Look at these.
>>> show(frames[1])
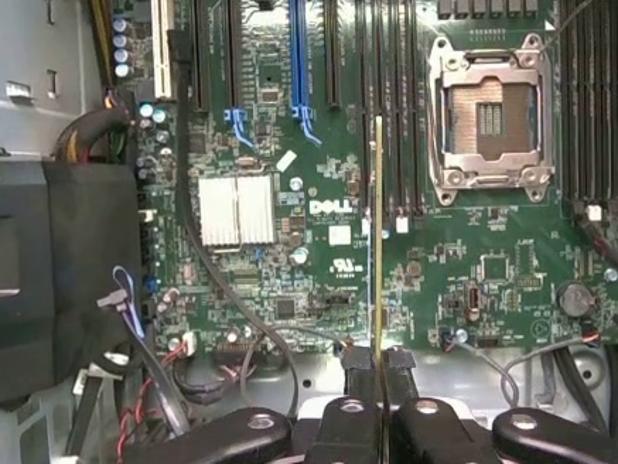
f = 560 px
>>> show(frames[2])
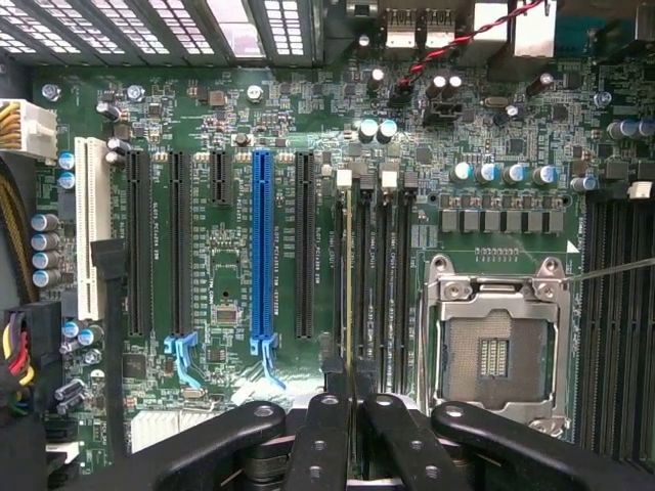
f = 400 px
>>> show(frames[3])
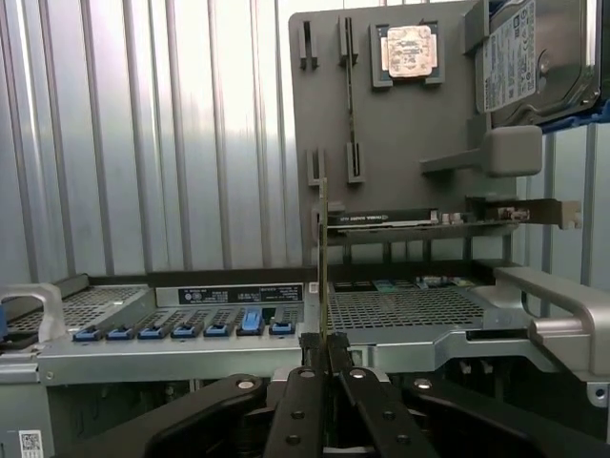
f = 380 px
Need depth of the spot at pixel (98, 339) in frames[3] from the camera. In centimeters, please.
23

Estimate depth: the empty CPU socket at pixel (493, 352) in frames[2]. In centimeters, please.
20

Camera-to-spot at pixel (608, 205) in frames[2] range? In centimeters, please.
20

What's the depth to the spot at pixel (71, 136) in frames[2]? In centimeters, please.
20

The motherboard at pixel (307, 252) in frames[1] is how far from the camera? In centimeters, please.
35

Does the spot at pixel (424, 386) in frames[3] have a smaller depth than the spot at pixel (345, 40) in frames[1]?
Yes

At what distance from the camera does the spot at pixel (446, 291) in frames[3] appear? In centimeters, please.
31

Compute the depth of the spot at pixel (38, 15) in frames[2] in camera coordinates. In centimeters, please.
15

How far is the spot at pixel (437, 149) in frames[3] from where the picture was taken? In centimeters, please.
35

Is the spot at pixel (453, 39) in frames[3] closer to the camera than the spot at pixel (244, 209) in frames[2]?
No

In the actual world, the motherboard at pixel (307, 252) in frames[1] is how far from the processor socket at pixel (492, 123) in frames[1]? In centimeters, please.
14

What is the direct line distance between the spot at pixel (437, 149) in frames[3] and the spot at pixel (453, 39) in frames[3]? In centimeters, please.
10

